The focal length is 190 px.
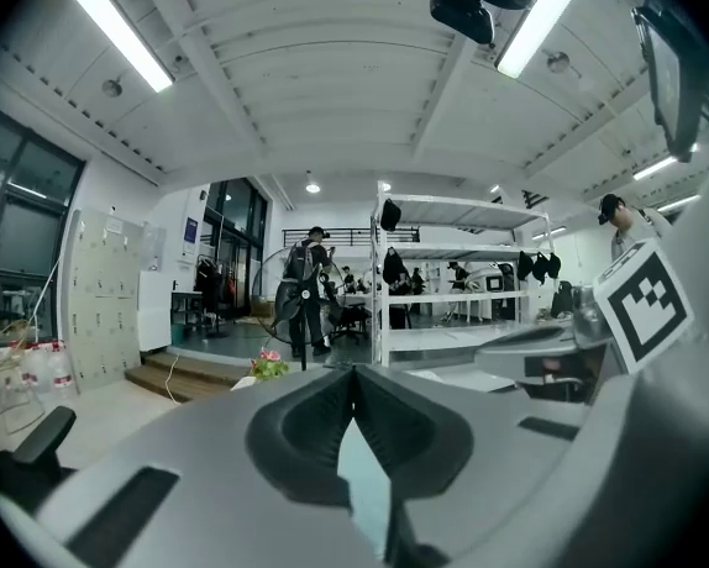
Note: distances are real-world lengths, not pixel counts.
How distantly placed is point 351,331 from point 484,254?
2.178 meters

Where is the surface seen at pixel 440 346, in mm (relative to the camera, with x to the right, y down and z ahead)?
(663, 487, 1340)

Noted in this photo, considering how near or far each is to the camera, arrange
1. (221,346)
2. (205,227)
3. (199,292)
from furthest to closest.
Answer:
(205,227) > (199,292) > (221,346)

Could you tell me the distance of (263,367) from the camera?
442 millimetres

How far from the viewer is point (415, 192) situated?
19.639 ft

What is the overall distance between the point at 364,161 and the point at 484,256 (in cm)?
177.1

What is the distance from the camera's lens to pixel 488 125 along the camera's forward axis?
1430 mm

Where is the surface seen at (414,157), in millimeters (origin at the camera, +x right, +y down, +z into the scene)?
(744, -1553, 1959)

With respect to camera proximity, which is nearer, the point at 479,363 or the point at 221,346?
the point at 479,363

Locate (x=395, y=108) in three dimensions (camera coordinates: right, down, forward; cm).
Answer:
(42.9, -178.2, 142.5)

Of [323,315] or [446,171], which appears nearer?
[323,315]

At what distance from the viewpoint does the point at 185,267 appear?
269.0cm

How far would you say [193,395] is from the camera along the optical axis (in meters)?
1.233

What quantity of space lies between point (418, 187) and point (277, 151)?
5.384m

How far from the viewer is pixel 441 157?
2022 millimetres

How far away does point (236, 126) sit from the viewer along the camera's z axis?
4.345 feet

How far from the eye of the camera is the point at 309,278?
1.453 meters

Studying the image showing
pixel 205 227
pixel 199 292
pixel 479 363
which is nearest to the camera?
pixel 479 363

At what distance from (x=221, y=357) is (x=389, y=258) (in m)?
2.233

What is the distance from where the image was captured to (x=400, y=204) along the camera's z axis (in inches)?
59.97

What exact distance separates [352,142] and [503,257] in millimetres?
2240

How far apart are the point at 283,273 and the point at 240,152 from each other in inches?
77.73
